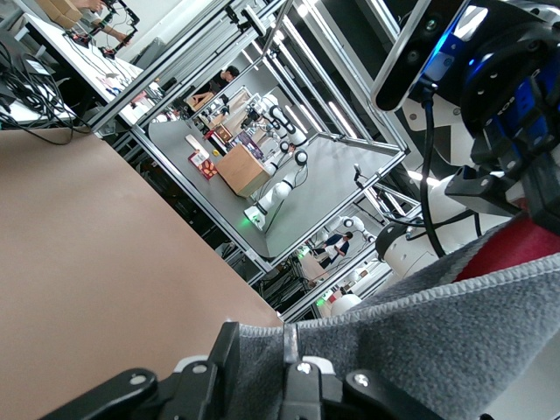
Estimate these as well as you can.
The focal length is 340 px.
Right now, the red cloth at (x=523, y=242) is 13cm from the gripper tips.
